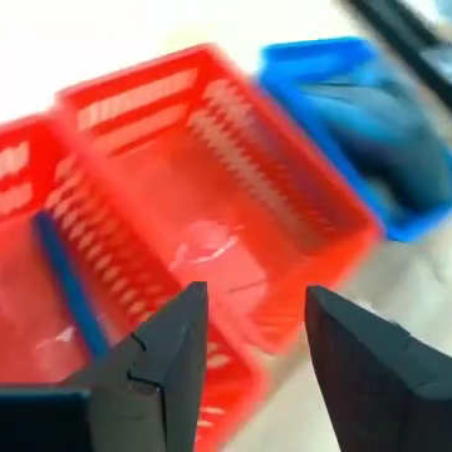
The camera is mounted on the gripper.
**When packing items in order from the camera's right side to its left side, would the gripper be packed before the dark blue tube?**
Yes.

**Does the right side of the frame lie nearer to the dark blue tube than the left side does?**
No.

